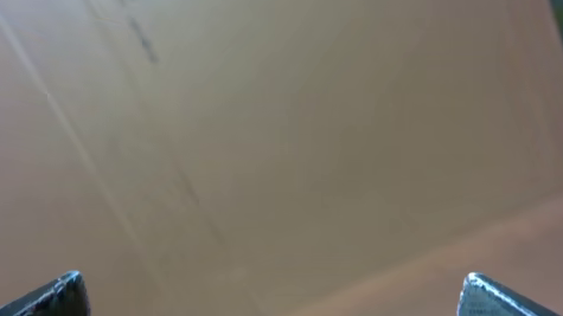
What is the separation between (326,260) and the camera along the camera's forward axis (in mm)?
714

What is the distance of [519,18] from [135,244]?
761mm

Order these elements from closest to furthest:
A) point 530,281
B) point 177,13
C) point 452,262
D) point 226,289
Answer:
1. point 530,281
2. point 177,13
3. point 452,262
4. point 226,289

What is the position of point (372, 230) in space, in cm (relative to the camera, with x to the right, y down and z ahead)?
(16.5, 13.1, 70.3)

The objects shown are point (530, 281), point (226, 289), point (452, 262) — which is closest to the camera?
point (530, 281)

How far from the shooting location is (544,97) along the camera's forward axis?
2.149 feet

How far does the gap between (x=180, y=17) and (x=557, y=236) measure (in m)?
0.68

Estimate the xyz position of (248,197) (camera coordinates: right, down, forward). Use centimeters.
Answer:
(-5.9, 6.9, 68.4)

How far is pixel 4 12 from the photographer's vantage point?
1.960 ft

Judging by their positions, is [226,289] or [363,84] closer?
[363,84]

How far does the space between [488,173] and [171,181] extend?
55.9 cm

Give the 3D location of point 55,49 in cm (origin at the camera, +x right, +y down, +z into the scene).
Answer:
(-37.1, -17.9, 61.4)

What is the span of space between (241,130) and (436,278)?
15.99 inches

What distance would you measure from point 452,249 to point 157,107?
1.871 ft

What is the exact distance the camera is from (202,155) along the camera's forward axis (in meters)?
0.66

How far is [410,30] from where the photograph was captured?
2.044 feet

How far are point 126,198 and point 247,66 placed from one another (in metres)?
0.32

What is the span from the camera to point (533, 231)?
0.63 meters

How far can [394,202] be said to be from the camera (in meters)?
0.69

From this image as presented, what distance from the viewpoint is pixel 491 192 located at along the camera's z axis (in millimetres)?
691

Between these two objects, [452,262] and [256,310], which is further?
[256,310]

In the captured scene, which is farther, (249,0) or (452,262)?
(452,262)

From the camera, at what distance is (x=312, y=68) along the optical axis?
2.079 ft
